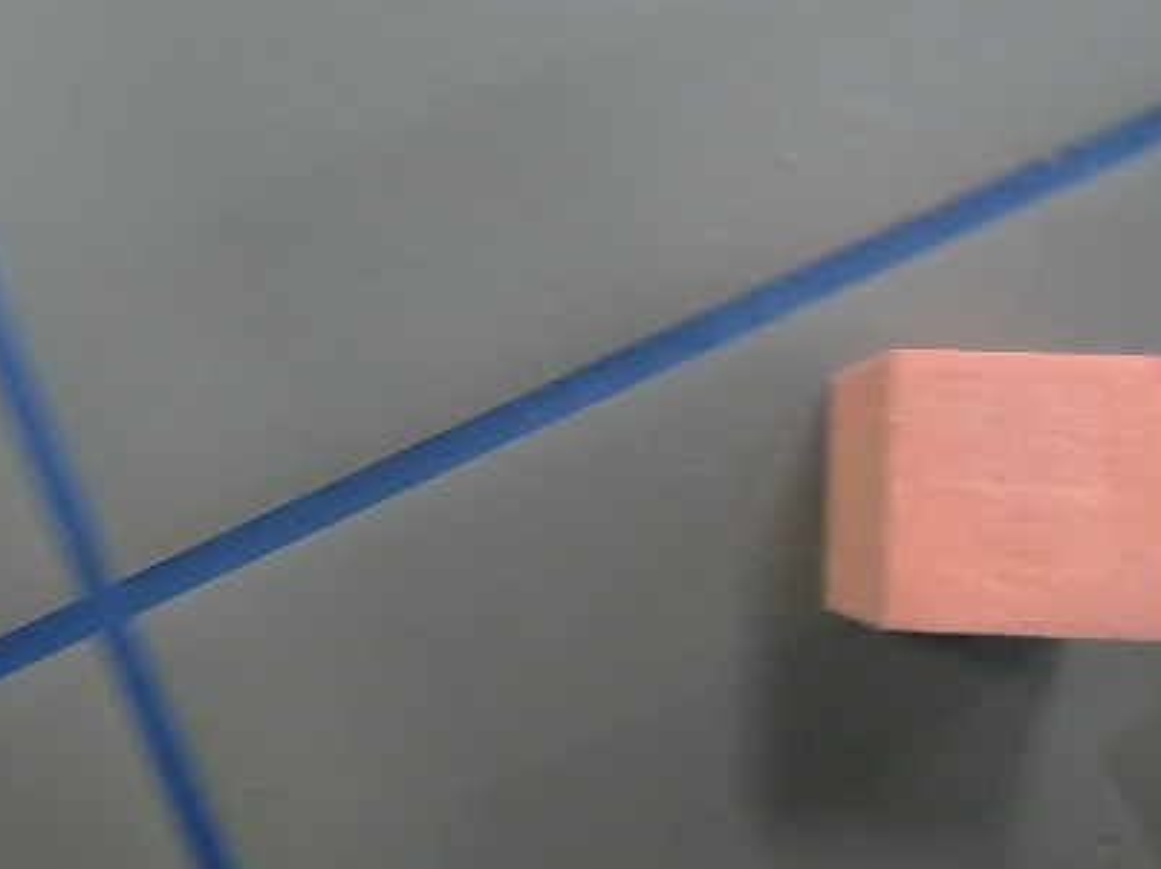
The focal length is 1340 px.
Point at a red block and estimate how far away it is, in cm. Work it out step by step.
Position in the image: (1006, 486)
Endpoints: (1003, 632), (1012, 352)
Apparent size = √((1012 − 1003)² + (632 − 352)²) = 280 px
Actual size ≈ 5.9 cm
Depth = focal length × actual size ÷ apparent size = 1340 × 5.9 ÷ 280 = 28.2 cm
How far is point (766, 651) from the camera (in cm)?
34.2
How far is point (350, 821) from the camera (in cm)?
34.4
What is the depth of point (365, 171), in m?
0.35
